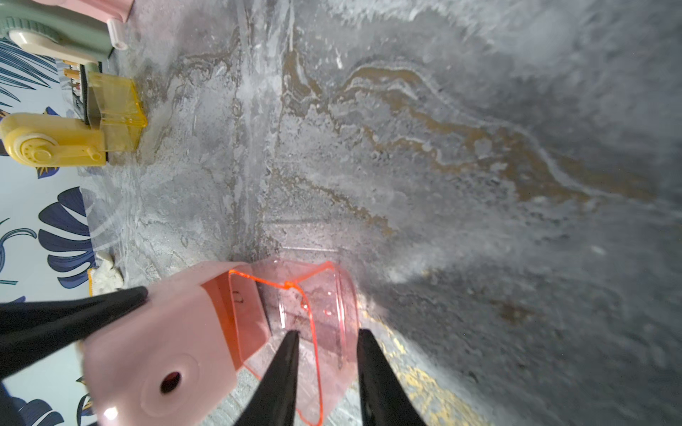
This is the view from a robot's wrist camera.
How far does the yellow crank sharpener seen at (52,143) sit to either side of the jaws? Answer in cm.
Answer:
Looks like 32.7 centimetres left.
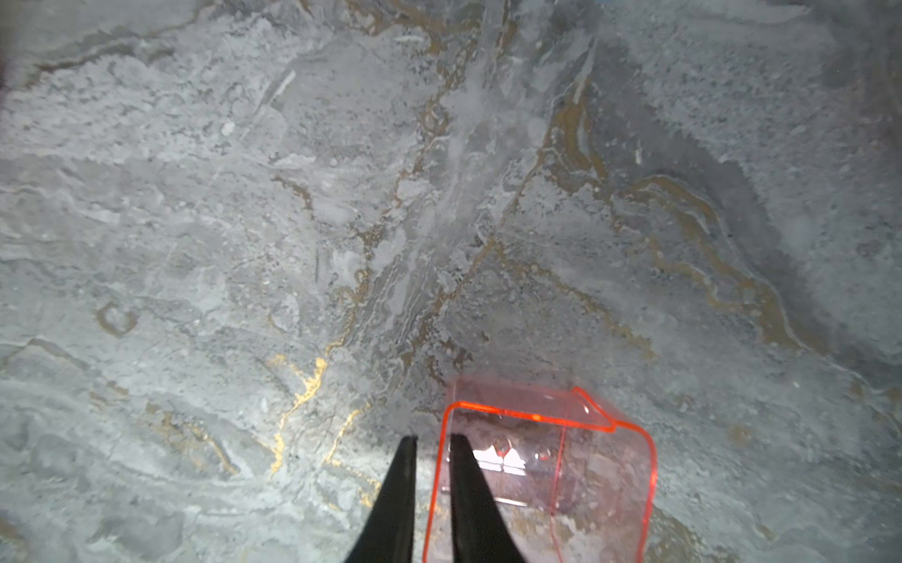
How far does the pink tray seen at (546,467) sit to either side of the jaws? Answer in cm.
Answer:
Looks like 4.1 centimetres right.
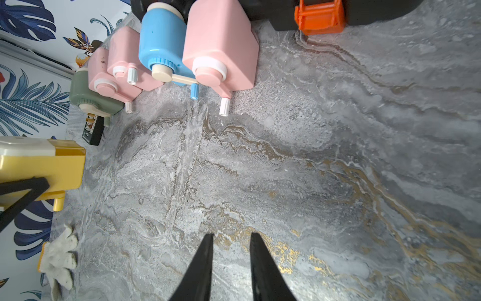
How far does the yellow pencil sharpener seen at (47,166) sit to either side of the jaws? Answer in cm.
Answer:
Looks like 26.0 centimetres left.
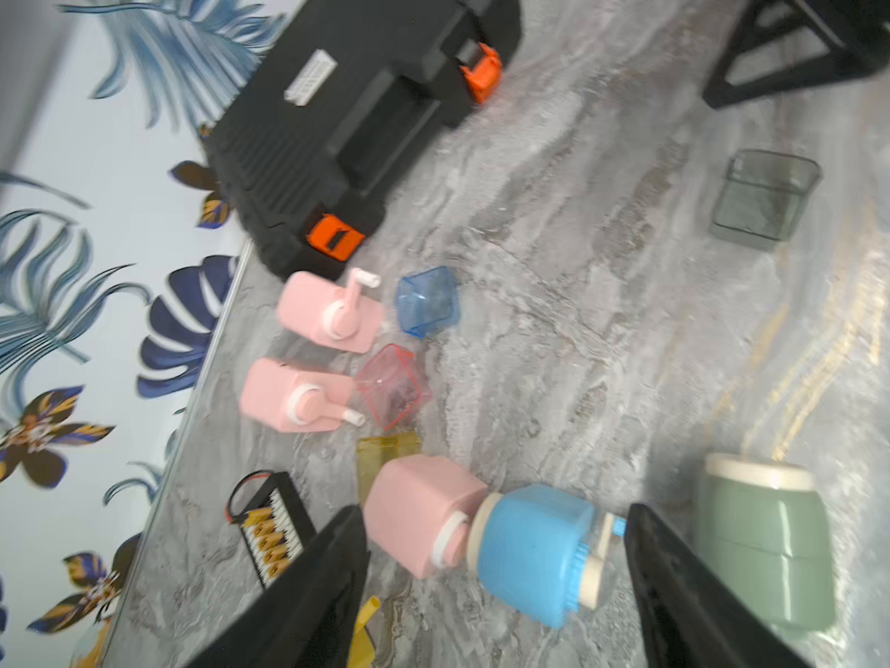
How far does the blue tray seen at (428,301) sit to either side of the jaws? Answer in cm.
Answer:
Looks like 7.2 centimetres left.
